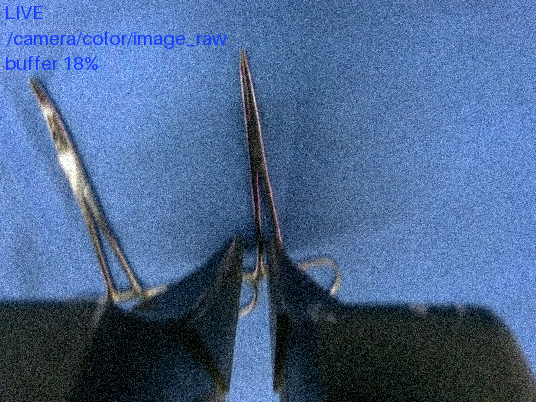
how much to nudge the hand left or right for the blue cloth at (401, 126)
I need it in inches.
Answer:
The left/right gap between the gripper fingers and the blue cloth at (401, 126) measures 2.3 inches to the right.
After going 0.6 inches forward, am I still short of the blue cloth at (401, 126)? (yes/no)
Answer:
Yes.
